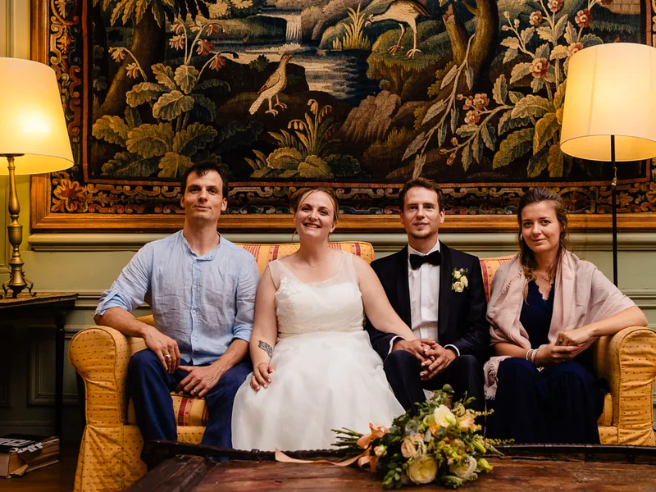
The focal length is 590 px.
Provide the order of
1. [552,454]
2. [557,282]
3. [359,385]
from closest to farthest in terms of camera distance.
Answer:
[552,454]
[359,385]
[557,282]

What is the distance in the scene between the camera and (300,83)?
126 inches

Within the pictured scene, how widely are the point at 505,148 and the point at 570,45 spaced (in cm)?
65

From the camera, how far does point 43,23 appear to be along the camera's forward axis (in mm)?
3156

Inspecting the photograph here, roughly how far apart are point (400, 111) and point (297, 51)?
65 cm

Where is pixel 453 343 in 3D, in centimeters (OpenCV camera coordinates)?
(54, 42, 256)

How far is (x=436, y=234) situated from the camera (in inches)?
107

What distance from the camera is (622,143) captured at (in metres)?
3.01

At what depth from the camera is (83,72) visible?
317 centimetres

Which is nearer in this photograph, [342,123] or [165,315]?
[165,315]

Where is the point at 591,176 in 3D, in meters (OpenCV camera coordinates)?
(1.42, -0.37, 3.20)

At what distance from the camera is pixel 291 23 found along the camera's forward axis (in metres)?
3.19

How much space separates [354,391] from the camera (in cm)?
207

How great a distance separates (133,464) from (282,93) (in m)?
1.99

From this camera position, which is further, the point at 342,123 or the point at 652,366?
the point at 342,123

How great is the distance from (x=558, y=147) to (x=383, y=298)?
4.58ft

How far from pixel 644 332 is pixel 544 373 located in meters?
0.39

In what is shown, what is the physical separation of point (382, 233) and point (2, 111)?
197 centimetres

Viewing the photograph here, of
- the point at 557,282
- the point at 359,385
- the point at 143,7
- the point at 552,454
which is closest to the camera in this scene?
the point at 552,454

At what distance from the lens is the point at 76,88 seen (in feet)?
10.4

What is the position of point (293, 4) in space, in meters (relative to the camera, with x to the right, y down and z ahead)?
(-0.19, -1.31, 3.19)

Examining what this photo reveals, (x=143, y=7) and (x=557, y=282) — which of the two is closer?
(x=557, y=282)

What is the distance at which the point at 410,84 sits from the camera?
320cm
